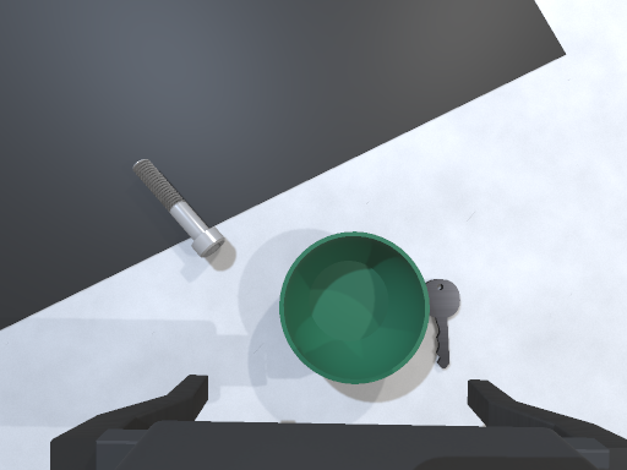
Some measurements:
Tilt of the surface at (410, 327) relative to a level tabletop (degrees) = 70
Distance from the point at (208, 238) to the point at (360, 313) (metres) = 0.10
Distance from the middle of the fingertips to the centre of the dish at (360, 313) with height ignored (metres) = 0.03
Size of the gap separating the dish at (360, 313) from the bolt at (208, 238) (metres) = 0.05
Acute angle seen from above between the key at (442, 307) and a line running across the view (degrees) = 80
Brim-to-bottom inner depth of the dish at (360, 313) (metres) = 0.03
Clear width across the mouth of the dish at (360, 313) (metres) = 0.08
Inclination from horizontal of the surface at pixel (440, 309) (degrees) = 0
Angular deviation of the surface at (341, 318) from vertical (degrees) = 90
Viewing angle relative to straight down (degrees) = 5
